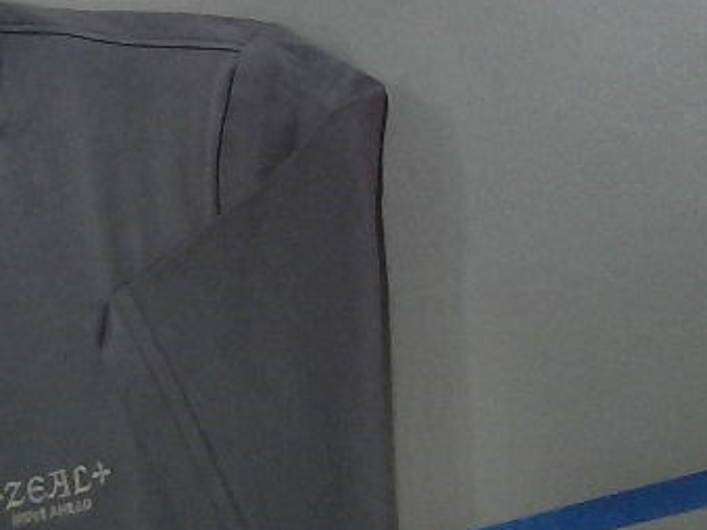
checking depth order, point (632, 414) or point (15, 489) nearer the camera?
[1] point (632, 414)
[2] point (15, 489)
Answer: [1]
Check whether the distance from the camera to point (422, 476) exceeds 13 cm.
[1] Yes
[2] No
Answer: [1]
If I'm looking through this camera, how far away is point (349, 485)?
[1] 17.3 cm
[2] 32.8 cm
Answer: [2]
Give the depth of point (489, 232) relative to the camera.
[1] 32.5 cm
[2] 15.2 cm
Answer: [1]
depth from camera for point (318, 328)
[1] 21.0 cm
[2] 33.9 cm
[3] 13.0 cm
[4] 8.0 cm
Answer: [2]
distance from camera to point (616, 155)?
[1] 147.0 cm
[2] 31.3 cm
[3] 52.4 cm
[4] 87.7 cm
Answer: [2]
